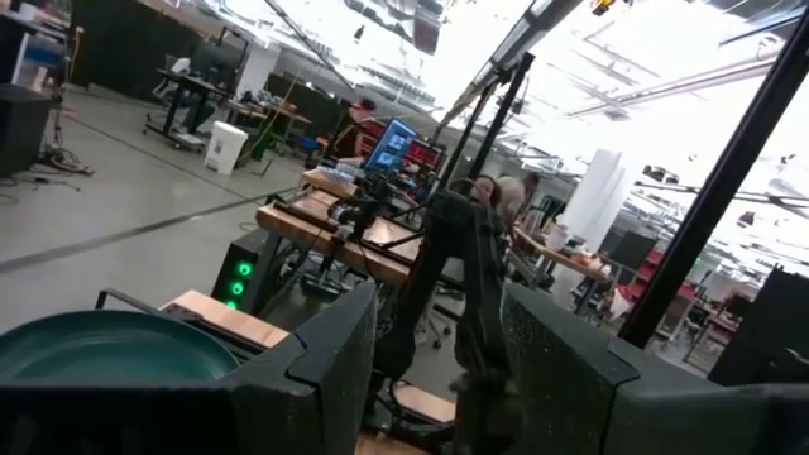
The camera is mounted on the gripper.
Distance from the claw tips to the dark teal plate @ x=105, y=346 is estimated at 16.1 in.
